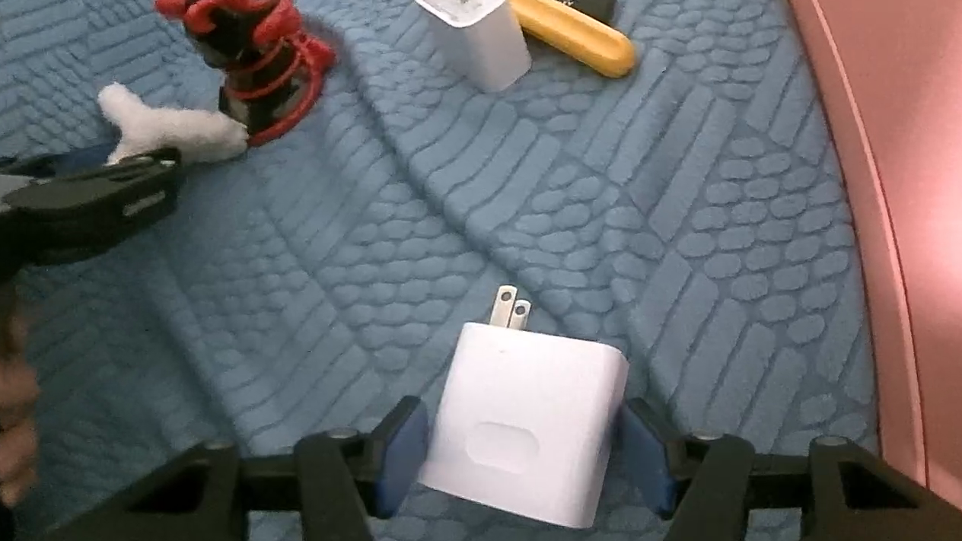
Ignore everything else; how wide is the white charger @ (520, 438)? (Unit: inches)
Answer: 1.6 in
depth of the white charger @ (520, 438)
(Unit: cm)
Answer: 12.8 cm
